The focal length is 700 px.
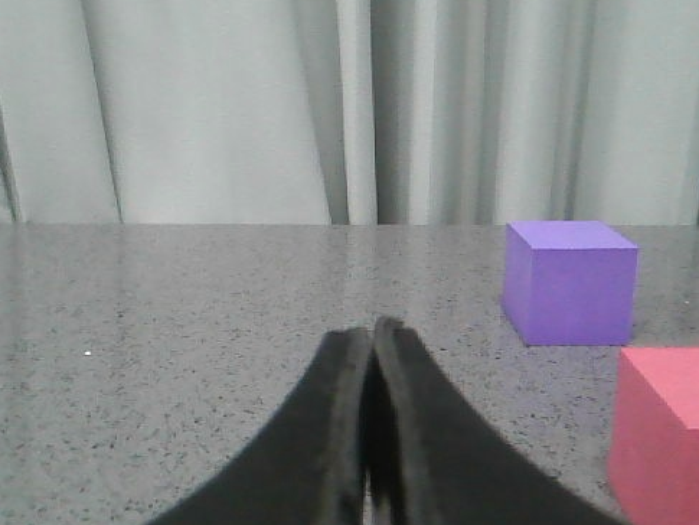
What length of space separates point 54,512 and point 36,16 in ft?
1.546

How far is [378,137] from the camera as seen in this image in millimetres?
670

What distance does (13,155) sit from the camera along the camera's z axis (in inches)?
25.50

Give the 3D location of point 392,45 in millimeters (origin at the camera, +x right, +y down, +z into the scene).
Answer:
(40, -201, 642)

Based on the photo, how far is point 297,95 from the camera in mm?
636

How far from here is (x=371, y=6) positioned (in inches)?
24.52

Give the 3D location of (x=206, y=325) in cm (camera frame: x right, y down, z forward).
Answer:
(-8.9, 3.9, 44.7)

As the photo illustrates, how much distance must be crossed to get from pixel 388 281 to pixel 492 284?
76mm

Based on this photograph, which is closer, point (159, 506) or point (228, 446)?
point (159, 506)

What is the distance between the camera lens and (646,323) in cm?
44.7

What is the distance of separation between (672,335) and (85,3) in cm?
53.8

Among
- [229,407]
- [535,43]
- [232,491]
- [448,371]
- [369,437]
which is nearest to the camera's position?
[232,491]

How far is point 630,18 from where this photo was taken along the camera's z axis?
0.623m

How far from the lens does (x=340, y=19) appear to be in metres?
0.612

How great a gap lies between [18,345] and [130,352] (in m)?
0.068

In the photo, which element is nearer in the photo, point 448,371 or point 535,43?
point 448,371

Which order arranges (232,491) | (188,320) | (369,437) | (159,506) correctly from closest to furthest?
1. (232,491)
2. (369,437)
3. (159,506)
4. (188,320)

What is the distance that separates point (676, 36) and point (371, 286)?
36.9cm

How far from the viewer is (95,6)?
618mm

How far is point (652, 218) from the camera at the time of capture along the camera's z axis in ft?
2.226

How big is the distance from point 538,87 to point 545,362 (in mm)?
330

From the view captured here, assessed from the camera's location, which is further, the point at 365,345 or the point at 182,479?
the point at 182,479

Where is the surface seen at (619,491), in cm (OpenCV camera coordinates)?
(10.5, 8.9, 28.3)
